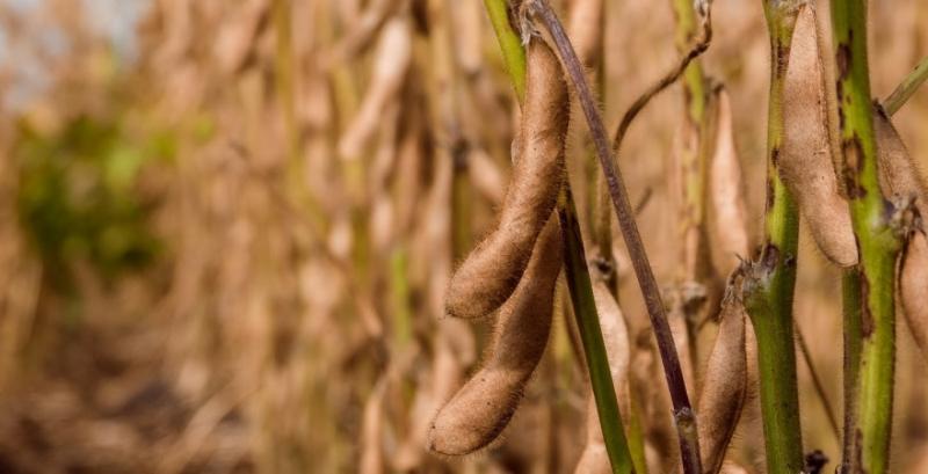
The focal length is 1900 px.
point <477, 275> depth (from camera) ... 311 mm
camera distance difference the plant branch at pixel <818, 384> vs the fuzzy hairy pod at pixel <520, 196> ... 61 mm
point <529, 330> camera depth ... 321 mm
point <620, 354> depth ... 346 mm
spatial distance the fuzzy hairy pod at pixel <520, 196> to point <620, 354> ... 52 mm
